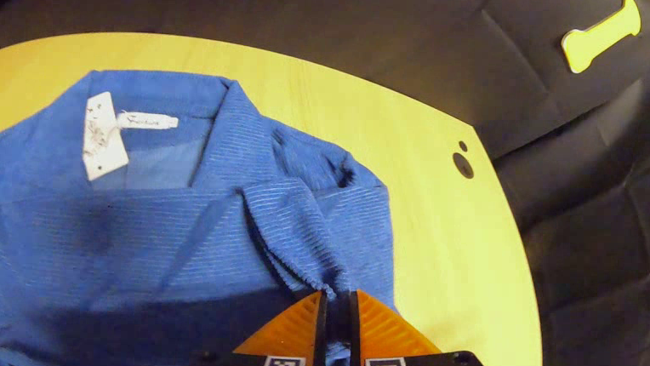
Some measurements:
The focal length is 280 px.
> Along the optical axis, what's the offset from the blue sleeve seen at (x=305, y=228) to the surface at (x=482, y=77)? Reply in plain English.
About 8.0 in further away.
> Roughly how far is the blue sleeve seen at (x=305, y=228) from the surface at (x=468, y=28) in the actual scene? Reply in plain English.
Approximately 13.9 in.
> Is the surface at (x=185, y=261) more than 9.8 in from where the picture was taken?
No.
